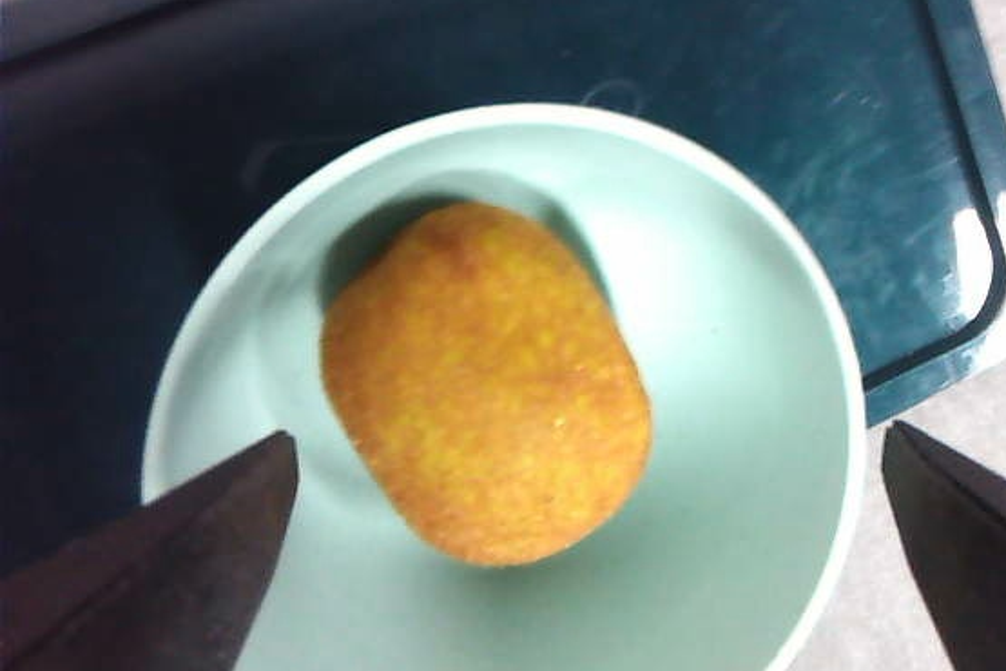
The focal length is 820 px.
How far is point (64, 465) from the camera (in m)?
0.175
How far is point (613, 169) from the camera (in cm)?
15.7
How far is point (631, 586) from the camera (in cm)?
17.3
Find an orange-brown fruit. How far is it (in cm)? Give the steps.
Pixel: (486, 383)
Opposite edges: (395, 241), (584, 536)
Span in pixels = √((584 - 395)² + (536 - 241)²) = 350 px
Real span ≈ 6.5 cm
Depth = focal length · real span / span in pixels = 820 · 6.5 / 350 = 15.2 cm
